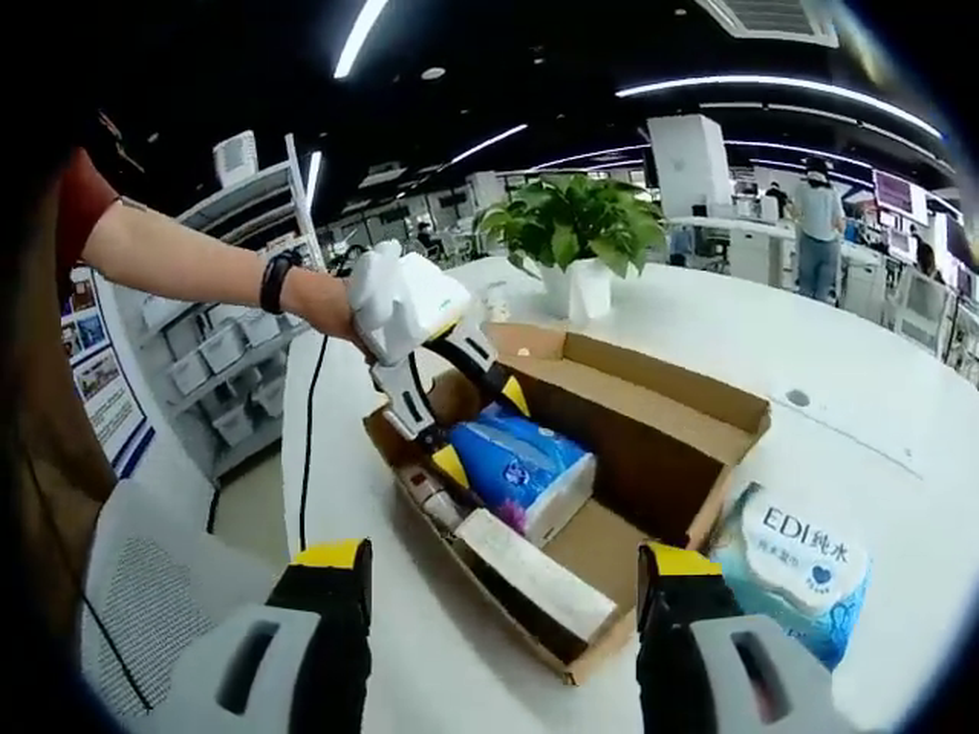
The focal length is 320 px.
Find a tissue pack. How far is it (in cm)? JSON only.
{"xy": [528, 473], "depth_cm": 24.0}
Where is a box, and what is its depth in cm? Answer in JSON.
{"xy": [658, 436], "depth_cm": 20.7}
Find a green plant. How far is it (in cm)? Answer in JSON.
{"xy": [562, 220], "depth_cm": 50.8}
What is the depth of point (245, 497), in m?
1.48
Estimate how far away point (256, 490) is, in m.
1.53
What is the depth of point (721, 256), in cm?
326.6
